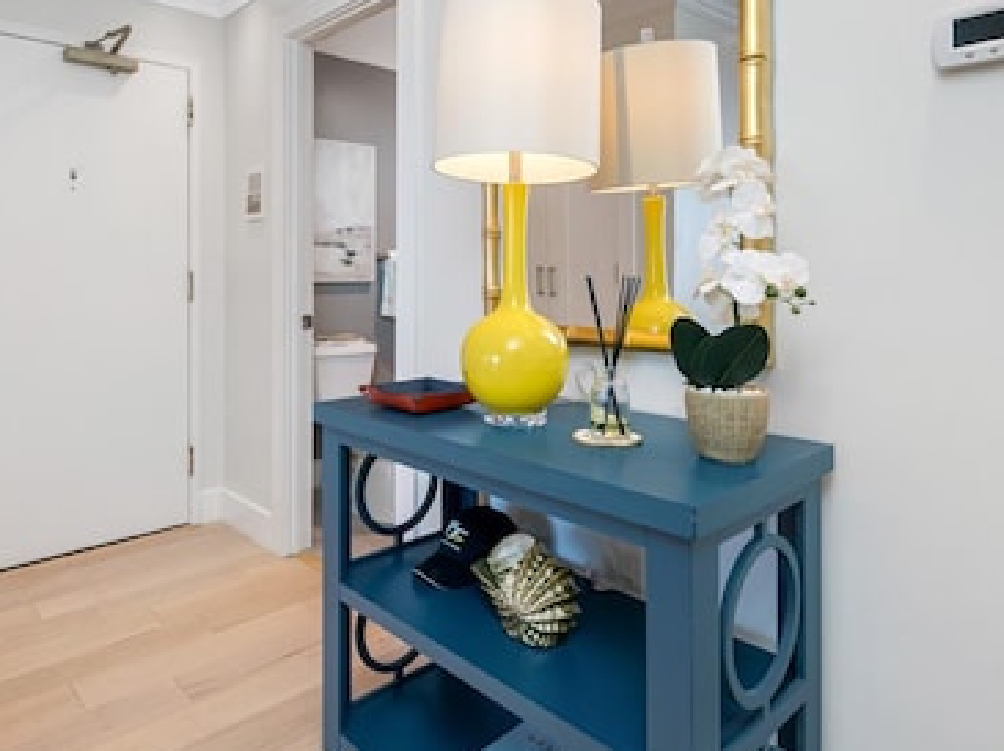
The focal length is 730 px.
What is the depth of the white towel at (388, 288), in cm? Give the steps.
Edge pixels: (388, 250), (386, 318)
Physical size ≈ 35.7 cm
Size in pixels = √((388 − 386)² + (318 − 250)²) = 68 px
Depth = focal length × physical size ÷ size in pixels = 730 × 35.7 ÷ 68 = 383.3 cm
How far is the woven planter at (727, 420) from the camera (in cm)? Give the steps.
Edge pixels: (685, 418), (769, 418)
Physical size ≈ 13.6 cm
Size in pixels = 769 − 685 = 84 px
Depth = focal length × physical size ÷ size in pixels = 730 × 13.6 ÷ 84 = 118.2 cm
